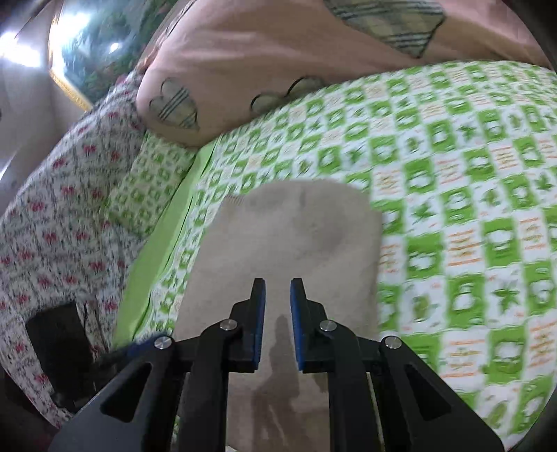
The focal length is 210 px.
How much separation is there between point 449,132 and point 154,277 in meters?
0.60

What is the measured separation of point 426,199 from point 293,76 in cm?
34.4

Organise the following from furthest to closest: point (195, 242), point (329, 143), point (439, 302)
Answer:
1. point (195, 242)
2. point (329, 143)
3. point (439, 302)

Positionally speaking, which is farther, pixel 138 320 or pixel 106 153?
pixel 106 153

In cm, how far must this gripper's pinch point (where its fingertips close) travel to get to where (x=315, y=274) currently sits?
5.1

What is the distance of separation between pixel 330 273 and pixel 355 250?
2.8 cm

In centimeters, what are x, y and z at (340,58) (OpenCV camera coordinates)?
(11.6, -31.1, 28.5)

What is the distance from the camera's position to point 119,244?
1.860 ft

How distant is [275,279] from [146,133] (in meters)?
0.76

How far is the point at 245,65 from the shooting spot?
34.0cm

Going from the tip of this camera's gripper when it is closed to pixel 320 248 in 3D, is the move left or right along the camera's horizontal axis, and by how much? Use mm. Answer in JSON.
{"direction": "right", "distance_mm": 36}

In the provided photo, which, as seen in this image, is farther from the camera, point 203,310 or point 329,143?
point 329,143

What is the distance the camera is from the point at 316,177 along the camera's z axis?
0.28 metres

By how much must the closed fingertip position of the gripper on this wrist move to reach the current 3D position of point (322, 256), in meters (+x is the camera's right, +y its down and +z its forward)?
(0.038, -0.014, 0.046)

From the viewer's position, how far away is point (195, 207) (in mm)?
470

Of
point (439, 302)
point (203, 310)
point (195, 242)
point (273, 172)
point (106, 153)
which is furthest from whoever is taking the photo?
point (106, 153)

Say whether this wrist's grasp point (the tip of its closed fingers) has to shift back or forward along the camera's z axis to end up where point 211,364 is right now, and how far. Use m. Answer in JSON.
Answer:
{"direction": "back", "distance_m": 0.073}

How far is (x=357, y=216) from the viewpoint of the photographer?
0.580 ft

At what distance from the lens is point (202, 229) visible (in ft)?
1.34

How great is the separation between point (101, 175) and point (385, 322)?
0.78 meters

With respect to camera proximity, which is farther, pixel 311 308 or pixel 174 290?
pixel 174 290

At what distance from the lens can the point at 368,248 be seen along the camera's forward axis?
0.16m

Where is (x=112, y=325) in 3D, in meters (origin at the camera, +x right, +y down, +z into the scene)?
(-0.476, 0.282, 0.438)

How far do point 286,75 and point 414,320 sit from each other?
1.470 feet

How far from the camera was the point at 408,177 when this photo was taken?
0.20 m

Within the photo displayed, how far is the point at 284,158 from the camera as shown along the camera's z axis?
339 mm

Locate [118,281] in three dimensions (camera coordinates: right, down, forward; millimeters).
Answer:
(-486, 161, 511)
